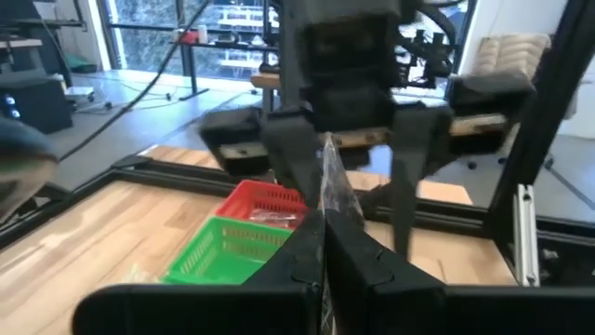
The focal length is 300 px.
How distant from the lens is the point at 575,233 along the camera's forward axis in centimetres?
49.6

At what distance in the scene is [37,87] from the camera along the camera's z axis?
9.022 feet

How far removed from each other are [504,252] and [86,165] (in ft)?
9.225

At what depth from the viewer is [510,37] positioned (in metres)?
2.484

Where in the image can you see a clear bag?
[334, 187]

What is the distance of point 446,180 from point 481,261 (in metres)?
2.218

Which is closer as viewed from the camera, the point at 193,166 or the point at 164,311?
the point at 164,311

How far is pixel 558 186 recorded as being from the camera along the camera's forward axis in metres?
2.489

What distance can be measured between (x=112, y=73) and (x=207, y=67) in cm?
162.0

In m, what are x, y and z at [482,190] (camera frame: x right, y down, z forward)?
(1.431, 0.155, 2.331)

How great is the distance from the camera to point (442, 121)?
157mm

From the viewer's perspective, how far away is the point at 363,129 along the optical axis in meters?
0.182

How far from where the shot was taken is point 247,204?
1.734ft

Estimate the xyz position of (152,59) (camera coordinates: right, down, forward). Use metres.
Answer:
(-2.237, -1.699, 4.565)

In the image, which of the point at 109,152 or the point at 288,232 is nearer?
the point at 288,232

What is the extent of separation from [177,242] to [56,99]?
3.392m

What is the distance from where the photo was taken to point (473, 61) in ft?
8.831

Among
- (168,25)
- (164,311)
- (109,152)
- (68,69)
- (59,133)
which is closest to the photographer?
(164,311)
